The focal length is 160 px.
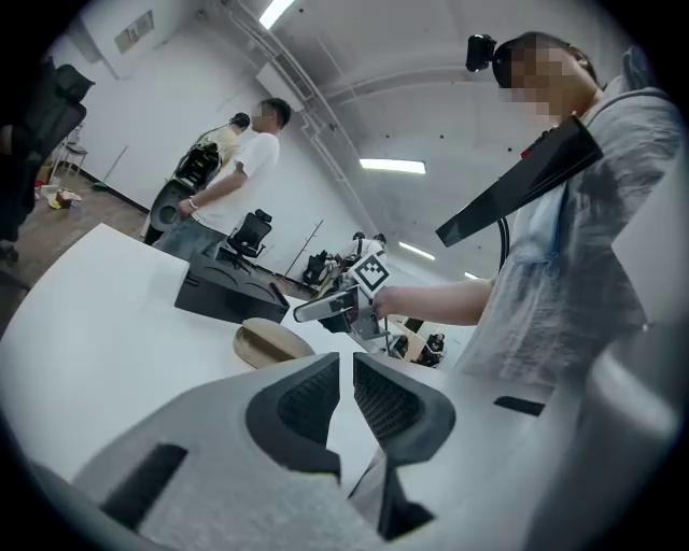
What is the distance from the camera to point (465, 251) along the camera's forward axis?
3.913m

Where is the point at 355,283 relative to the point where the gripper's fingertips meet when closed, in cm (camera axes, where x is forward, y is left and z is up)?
(17.9, -0.8, 3.7)

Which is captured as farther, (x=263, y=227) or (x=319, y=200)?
(x=319, y=200)

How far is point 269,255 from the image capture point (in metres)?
3.351

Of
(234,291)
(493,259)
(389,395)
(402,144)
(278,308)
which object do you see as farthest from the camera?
(493,259)

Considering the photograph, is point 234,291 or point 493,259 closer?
point 234,291

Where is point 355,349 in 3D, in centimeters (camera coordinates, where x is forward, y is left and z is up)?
(61.1, -3.5, -29.6)

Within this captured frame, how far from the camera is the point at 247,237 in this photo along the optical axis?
2.558 meters

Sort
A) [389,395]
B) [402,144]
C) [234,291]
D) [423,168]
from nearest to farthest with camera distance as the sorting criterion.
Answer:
[389,395] < [234,291] < [423,168] < [402,144]

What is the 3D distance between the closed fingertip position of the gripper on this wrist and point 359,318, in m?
0.176

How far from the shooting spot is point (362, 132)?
8.761 ft

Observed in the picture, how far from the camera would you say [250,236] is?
259.2 centimetres

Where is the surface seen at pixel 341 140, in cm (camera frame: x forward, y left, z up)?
(249.7, 9.3, 247.6)

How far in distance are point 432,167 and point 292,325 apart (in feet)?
11.363

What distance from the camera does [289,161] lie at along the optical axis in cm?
273.5

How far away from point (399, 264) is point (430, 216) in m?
1.976

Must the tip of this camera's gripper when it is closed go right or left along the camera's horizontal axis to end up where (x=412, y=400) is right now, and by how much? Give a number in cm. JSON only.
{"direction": "right", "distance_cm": 2.0}

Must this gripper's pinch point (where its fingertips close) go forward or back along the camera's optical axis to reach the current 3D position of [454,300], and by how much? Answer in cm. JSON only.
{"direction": "forward", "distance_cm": 14.5}

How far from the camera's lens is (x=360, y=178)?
3516 millimetres

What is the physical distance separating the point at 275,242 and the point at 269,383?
3.663 metres

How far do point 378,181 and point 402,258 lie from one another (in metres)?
2.746

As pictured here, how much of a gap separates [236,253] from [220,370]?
3.052 metres

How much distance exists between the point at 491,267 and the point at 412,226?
8.342ft

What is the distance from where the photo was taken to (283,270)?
12.248 feet

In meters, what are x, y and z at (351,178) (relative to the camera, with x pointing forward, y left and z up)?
(3.403, -0.106, 2.214)

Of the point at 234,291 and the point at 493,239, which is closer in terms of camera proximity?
the point at 234,291

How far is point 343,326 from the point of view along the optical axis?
31.3 centimetres
